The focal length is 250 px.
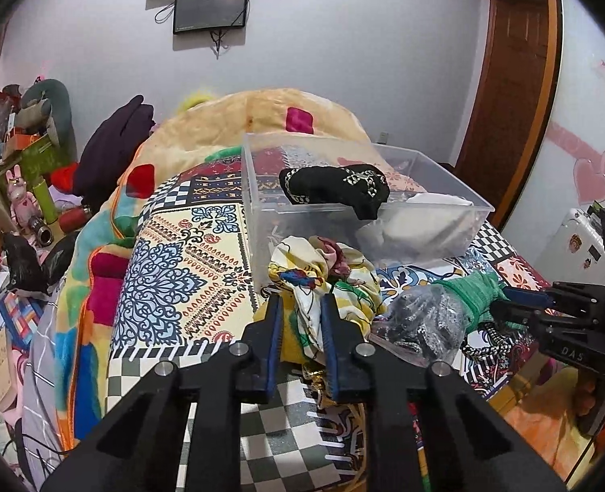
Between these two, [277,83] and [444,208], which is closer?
[444,208]

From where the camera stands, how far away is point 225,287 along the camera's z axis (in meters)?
0.19

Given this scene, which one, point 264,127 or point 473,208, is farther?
point 264,127

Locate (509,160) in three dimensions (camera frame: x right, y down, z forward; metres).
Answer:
(1.596, -0.645, 1.331)

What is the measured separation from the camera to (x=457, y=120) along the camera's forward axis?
67.47 inches

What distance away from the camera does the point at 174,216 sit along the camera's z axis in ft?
0.83

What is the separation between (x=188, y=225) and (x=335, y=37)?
60.88 inches

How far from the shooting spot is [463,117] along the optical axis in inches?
66.32

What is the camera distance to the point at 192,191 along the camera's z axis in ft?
1.00

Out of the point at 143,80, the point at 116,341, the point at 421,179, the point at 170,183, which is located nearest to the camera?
the point at 116,341

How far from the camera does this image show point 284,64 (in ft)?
3.87

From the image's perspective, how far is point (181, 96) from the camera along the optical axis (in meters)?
1.14

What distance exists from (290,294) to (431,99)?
2125 mm

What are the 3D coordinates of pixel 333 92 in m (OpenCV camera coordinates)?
(0.204, -0.990, 1.380)

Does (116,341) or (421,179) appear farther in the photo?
(421,179)

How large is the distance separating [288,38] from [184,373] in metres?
1.59

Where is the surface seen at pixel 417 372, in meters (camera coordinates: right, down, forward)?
(0.037, 0.041, 0.066)

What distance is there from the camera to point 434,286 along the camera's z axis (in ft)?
0.57

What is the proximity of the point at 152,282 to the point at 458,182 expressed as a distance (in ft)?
1.15

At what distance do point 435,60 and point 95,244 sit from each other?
7.247 ft

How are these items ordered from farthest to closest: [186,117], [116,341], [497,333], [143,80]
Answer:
[143,80] → [186,117] → [497,333] → [116,341]

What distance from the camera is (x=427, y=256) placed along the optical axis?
0.24 meters

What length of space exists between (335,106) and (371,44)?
984 millimetres
